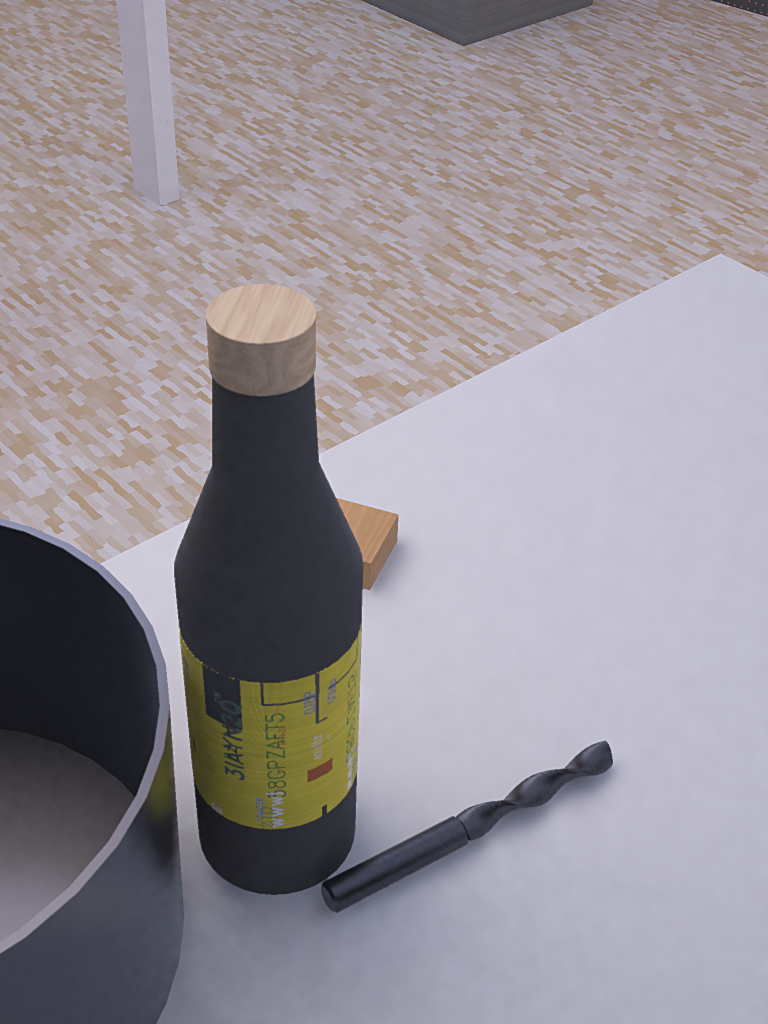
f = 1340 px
What's the z-distance of the surface at 270,560 from the camera? A rough figure will do. Answer: 39 centimeters
How far do you reckon the surface at 220,145 is from the bottle at 270,611? A rough figure will do. Answer: 235 centimeters
From the camera, how far is the bottle at 270,611? A rough figure will do. Answer: 40 centimeters
What's the camera depth reading for the surface at 263,795? A rough figure will do. Answer: 45 centimeters
Calculate the distance from the surface at 208,819 to the surface at 630,91. A rough figure will do. Answer: 266 centimeters
